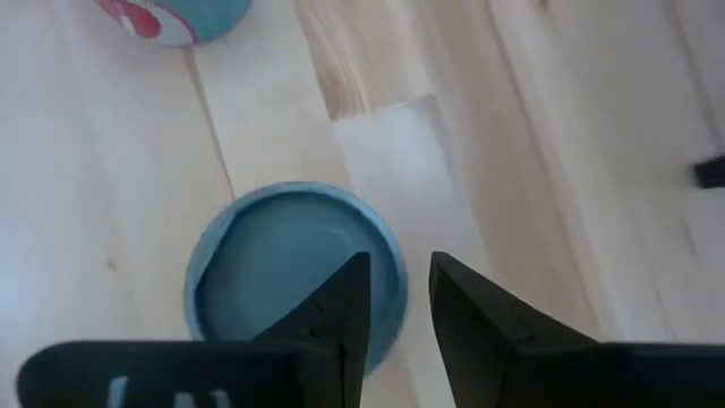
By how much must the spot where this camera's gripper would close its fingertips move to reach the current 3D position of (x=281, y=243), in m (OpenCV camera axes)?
(-0.037, -0.008, 0.006)

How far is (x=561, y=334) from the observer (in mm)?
61

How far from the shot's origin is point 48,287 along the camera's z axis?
0.134 m

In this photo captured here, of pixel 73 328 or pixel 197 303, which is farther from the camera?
pixel 73 328

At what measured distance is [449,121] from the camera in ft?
0.491

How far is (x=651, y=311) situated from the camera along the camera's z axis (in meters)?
0.150

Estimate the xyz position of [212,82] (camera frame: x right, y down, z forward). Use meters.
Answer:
(-0.061, -0.049, 0.144)

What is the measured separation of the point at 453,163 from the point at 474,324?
0.088 meters

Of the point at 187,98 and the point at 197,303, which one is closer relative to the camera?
the point at 197,303

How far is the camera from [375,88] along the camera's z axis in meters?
0.148

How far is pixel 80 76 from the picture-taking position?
140 mm

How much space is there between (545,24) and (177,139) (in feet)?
0.521

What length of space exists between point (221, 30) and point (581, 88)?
149mm

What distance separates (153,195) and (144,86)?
1.68 inches

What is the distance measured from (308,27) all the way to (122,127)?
0.269ft

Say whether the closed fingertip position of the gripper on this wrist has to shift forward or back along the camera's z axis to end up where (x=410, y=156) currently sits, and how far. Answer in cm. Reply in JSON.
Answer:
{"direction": "forward", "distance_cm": 3.8}

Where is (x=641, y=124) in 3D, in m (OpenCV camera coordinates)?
(0.117, -0.036, 0.155)

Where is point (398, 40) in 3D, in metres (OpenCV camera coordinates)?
(0.013, -0.069, 0.151)

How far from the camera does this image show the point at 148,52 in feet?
0.468

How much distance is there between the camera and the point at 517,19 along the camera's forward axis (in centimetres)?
15.5

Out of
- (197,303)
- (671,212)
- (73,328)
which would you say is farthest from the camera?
(671,212)

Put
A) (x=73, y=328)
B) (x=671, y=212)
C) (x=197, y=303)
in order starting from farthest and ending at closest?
(x=671, y=212)
(x=73, y=328)
(x=197, y=303)

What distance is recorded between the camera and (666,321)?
15.0cm

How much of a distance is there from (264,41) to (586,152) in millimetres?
140

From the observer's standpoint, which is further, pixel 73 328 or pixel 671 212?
pixel 671 212

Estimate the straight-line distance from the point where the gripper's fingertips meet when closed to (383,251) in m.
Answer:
0.012

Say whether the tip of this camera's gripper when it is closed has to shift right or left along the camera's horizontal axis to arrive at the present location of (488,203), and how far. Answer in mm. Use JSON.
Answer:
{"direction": "right", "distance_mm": 38}
